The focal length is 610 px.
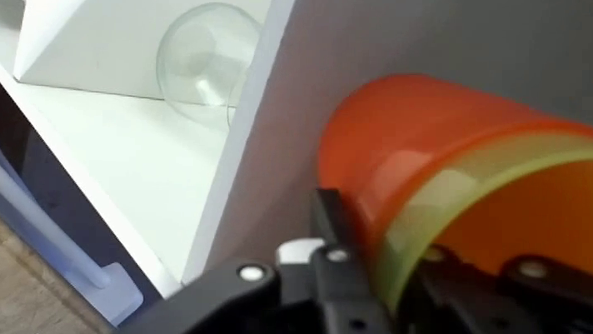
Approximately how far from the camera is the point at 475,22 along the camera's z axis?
27.3cm

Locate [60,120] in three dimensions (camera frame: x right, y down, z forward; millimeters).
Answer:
(-150, -30, 376)

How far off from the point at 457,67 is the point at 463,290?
0.183 metres

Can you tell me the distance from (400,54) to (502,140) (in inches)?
4.76

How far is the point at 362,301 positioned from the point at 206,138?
1.143 feet

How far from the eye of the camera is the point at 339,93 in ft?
0.790

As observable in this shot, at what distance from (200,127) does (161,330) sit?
36.7 cm

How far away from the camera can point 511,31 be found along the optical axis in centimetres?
29.4

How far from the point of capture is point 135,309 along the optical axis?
0.935m

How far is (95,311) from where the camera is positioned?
2.694 feet

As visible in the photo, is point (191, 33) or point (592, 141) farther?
point (191, 33)

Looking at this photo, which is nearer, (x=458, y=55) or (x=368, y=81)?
(x=368, y=81)

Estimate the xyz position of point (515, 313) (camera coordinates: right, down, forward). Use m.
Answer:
(0.035, 0.024, 0.103)

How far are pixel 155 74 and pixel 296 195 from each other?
0.258m

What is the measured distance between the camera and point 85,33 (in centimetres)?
42.4

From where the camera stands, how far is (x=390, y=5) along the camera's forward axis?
0.771 feet

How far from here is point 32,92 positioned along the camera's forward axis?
0.403 metres

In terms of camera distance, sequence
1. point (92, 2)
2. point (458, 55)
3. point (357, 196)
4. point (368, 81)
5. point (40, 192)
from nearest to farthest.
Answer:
point (357, 196) → point (368, 81) → point (458, 55) → point (92, 2) → point (40, 192)

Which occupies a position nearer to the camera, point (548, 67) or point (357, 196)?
point (357, 196)

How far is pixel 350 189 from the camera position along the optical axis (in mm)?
167

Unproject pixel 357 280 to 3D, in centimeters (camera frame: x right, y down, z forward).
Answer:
(1.2, 2.2, 12.0)

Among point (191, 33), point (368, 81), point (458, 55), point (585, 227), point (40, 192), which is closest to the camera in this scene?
point (585, 227)

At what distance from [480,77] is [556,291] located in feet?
0.637
